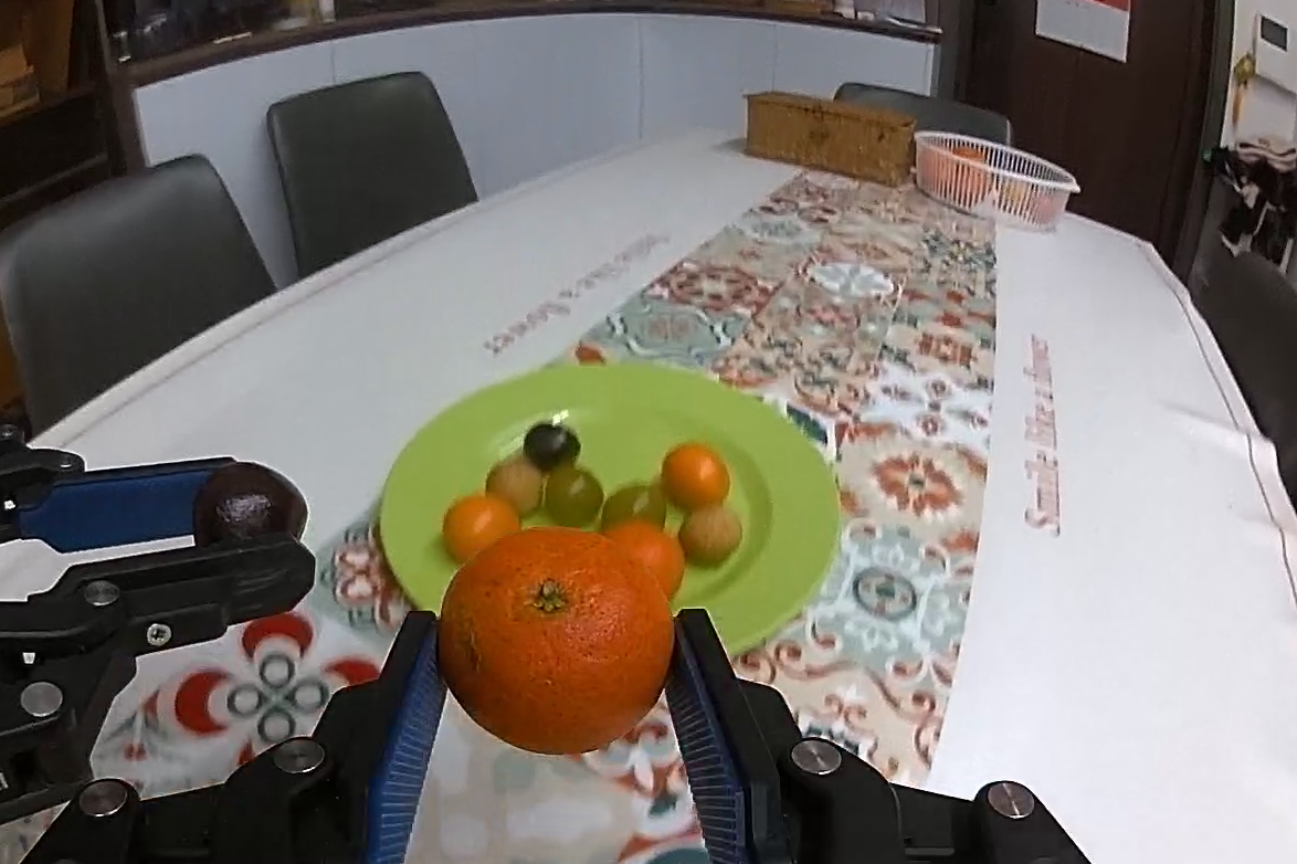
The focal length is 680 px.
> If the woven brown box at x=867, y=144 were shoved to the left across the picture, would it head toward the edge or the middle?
the middle
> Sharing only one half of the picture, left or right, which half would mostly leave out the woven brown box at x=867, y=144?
left
